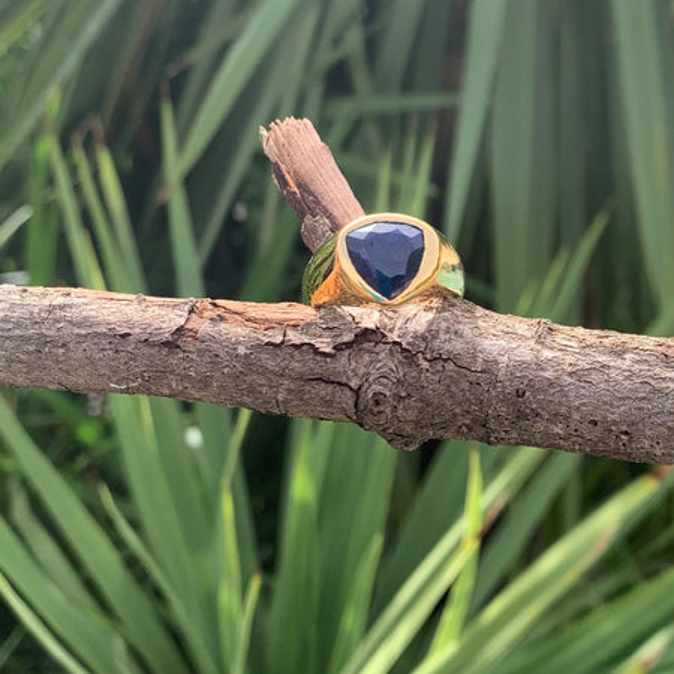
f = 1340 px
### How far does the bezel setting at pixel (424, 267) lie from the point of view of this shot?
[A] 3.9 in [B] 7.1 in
B

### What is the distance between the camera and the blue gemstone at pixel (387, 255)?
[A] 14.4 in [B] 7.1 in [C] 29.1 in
B

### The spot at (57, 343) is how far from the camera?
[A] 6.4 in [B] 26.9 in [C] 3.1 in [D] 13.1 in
A

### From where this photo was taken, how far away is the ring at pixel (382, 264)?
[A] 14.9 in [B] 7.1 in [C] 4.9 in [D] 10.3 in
B

